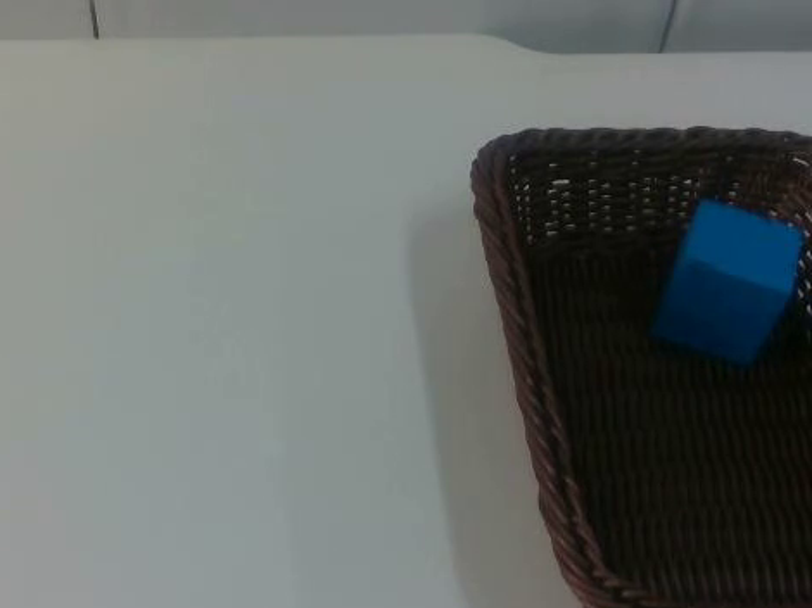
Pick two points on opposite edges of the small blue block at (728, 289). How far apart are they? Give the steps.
Real span ≈ 6.8 cm
Edges: (707, 352), (754, 215)
Apparent span = sqrt((754 - 707)^2 + (352 - 215)^2) = 145 px
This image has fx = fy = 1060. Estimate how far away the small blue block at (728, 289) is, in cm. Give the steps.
Depth = focal length * real span / apparent span = 1060 * 6.8 / 145 = 49.7 cm
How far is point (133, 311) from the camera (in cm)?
56.5
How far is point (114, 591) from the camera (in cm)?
45.5
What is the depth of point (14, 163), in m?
0.649
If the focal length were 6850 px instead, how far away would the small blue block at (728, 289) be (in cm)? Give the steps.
Depth = focal length * real span / apparent span = 6850 * 6.8 / 145 = 321.2 cm
